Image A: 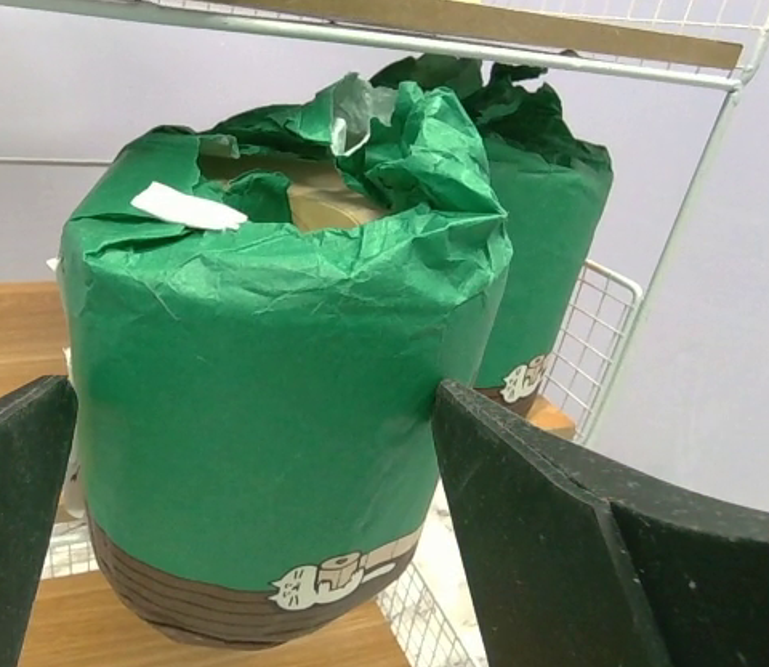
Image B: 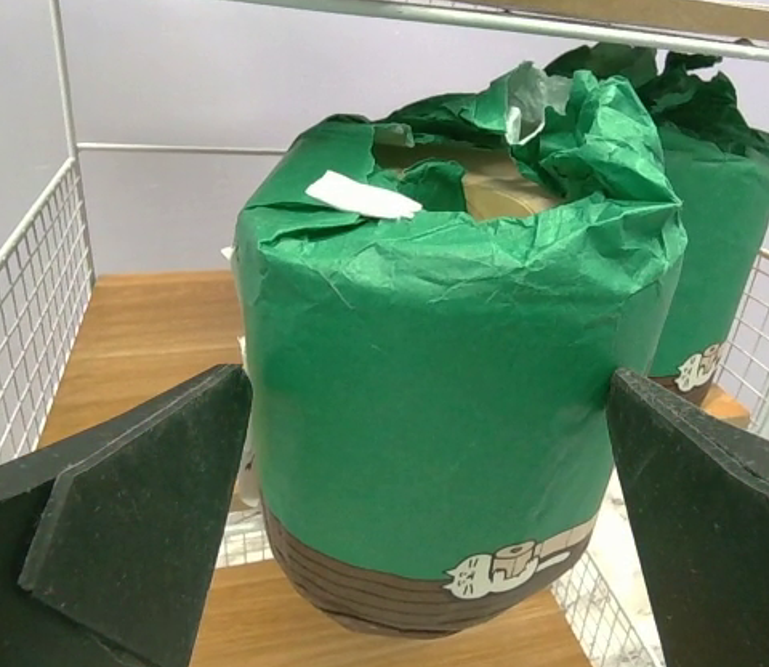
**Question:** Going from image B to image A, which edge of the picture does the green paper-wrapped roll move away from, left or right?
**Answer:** Right.

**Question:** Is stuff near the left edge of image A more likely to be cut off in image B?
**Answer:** No.

